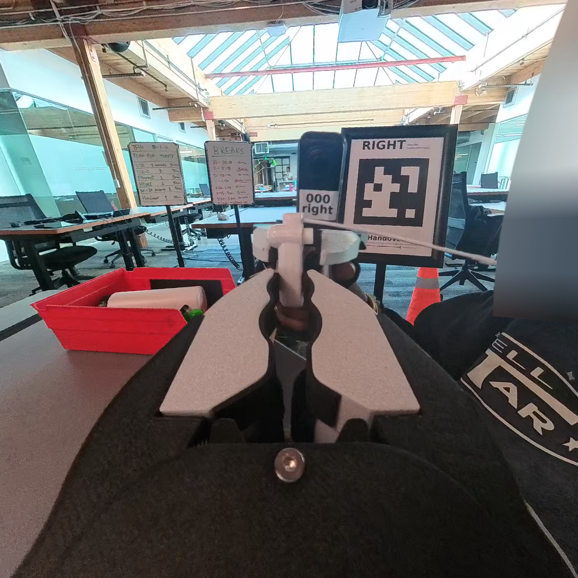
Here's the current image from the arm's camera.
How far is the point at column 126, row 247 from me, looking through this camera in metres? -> 3.11 meters
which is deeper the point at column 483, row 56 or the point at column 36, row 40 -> the point at column 483, row 56
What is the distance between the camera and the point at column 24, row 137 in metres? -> 4.14 meters
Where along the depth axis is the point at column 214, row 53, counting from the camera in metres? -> 5.02 meters
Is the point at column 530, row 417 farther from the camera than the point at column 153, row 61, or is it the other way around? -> the point at column 153, row 61
